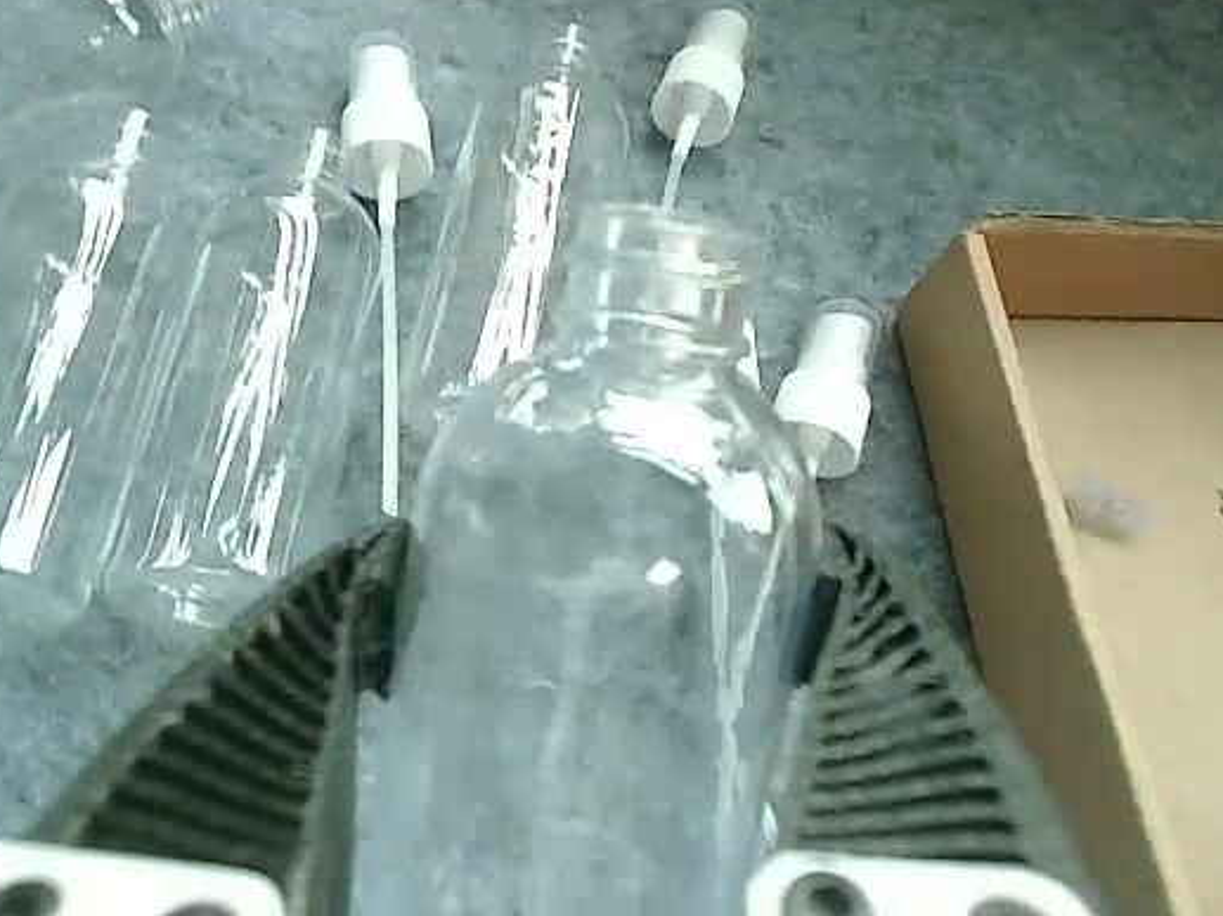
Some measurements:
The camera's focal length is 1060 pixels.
Prompt: Edge to edge, how wide is the small bottle at <240, 467>? Tell me briefly.
Response: Looks like 4.1cm.

Prompt: Based on this photo, what's the distance between the box at <1103, 349> and the small bottle at <240, 467>? Tell me briefly.
Response: Somewhere around 22.5cm.

